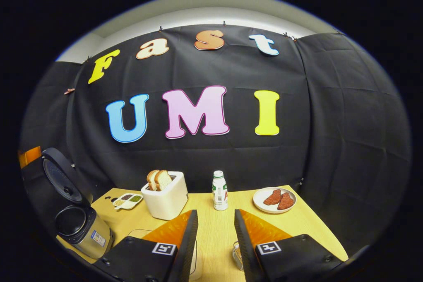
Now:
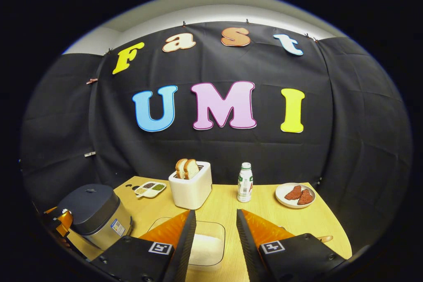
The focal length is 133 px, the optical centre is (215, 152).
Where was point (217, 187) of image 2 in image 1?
[193, 196]
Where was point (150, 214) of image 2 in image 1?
[129, 226]
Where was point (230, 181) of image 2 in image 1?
[206, 189]
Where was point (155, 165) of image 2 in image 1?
[131, 177]
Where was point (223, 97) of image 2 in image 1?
[194, 104]
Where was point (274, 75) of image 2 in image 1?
[247, 77]
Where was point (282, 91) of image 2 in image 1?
[256, 93]
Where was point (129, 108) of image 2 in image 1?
[103, 118]
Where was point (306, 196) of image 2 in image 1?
[286, 200]
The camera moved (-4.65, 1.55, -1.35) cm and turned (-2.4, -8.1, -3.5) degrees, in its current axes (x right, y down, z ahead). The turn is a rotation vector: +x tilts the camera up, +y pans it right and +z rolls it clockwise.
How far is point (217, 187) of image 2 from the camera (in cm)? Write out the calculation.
In image 1: (193, 196)
Lens distortion: too large to triangulate
Estimated depth ≈ 71.9 cm
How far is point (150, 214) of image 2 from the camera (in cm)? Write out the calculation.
In image 1: (129, 226)
Lens distortion: too large to triangulate
Estimated depth ≈ 45.8 cm
